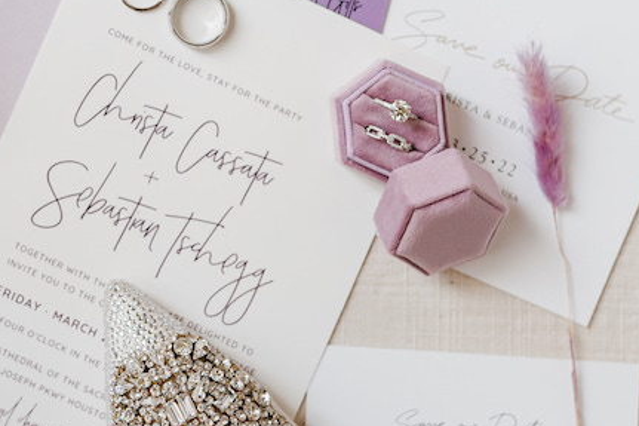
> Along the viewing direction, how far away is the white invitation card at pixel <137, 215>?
39.4 centimetres
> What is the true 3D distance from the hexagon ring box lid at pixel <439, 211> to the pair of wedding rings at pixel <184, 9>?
10.2 centimetres
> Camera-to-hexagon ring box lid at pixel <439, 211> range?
36.9 centimetres
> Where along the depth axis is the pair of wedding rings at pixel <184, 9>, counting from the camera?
39.3 centimetres
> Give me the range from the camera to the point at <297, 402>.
39.5 centimetres
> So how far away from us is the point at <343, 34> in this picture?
39.1 centimetres
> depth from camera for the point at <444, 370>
39.7 centimetres
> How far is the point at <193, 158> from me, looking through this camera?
39.4 centimetres
